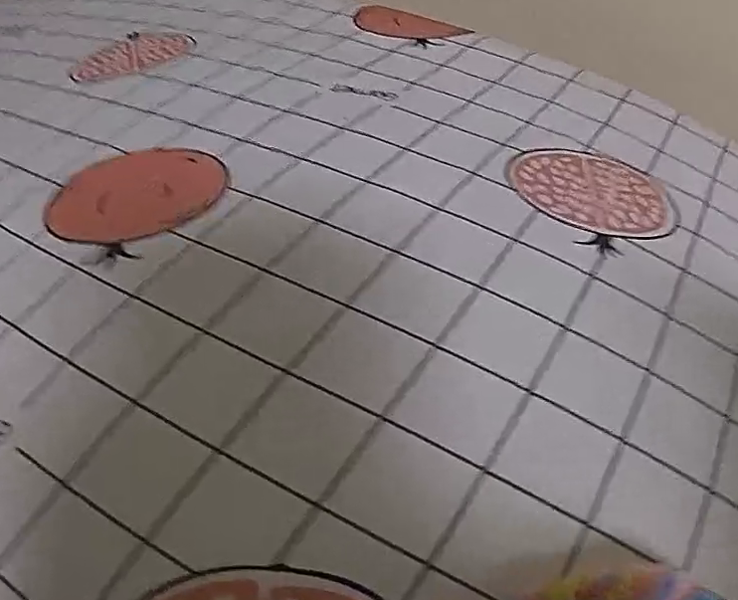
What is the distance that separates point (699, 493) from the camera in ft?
0.473

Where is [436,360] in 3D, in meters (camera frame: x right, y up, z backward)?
(0.019, -0.017, -0.170)

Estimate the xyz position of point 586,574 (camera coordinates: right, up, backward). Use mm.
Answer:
(51, -63, -126)

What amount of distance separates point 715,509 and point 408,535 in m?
0.087

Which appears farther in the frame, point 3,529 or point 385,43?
point 385,43

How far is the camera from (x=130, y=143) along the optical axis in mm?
247

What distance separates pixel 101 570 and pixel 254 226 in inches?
4.82

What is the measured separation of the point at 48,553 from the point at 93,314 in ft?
0.253

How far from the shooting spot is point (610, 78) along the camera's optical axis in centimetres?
34.2

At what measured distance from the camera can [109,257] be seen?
197 mm

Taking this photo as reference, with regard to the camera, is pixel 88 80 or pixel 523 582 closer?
pixel 523 582

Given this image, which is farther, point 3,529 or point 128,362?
point 128,362

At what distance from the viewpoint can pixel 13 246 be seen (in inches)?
7.97

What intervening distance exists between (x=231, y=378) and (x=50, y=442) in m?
0.054

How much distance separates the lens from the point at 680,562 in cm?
12.9

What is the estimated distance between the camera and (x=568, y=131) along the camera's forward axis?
270 millimetres

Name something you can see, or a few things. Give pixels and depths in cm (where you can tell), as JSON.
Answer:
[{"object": "gridded pomegranate tablecloth", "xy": [326, 376], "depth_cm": 16.4}, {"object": "pastel braided ring", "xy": [626, 583]}]

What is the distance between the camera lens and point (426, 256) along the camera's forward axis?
20.0cm
